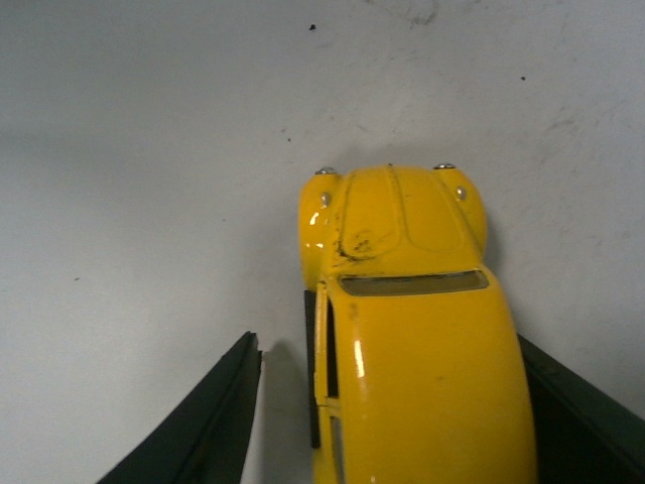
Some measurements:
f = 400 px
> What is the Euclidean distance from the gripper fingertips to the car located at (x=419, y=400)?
3.2 centimetres.
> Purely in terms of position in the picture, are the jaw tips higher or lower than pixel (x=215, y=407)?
Higher.
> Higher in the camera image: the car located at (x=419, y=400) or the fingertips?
The fingertips.
